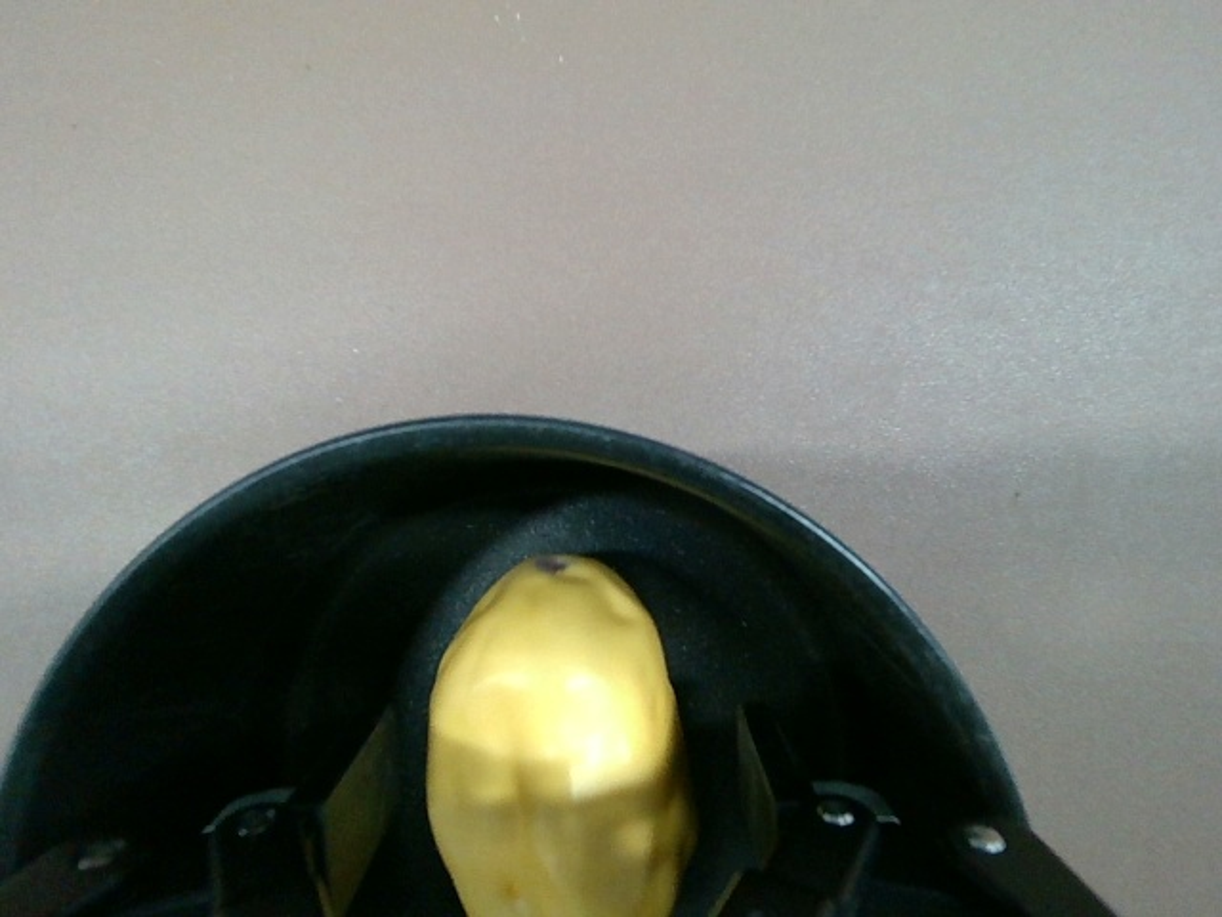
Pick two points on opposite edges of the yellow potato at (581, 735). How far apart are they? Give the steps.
Physical span ≈ 5.1 cm
Edges: (428, 735), (680, 735)
Span in the image = 680 − 428 = 252 px
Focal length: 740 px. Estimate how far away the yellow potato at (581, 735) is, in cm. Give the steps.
Depth = focal length × physical span ÷ span in the image = 740 × 5.1 ÷ 252 = 15.0 cm
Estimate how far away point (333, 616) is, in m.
0.193
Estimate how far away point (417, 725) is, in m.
0.197
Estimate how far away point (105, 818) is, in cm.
13.8
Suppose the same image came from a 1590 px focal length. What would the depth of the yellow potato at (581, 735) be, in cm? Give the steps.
Depth = focal length × physical span ÷ span in the image = 1590 × 5.1 ÷ 252 = 32.2 cm
